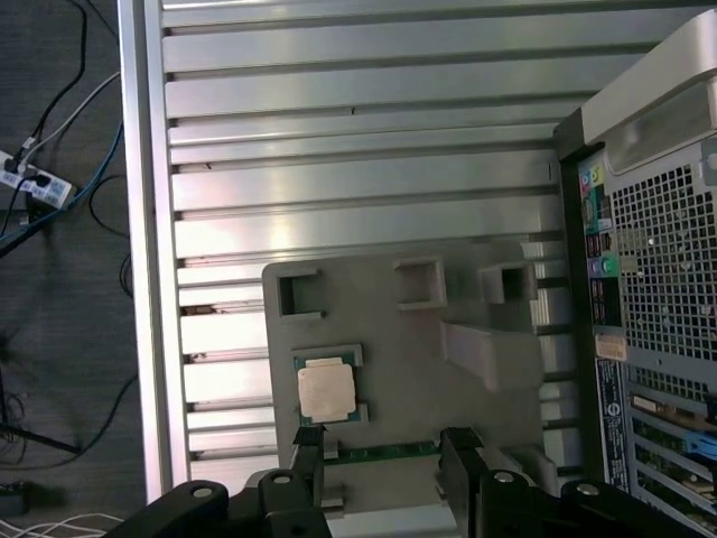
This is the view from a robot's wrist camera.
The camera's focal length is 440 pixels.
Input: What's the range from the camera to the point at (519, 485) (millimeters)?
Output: 102 mm.
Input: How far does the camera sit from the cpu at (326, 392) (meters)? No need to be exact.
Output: 0.34 m.
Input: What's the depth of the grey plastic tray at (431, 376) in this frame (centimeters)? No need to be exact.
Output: 36 cm.
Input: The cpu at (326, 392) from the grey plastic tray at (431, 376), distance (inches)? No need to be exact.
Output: 3 in.
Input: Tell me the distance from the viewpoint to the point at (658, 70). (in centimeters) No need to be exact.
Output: 24 cm.
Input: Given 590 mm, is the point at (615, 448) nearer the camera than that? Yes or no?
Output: Yes.
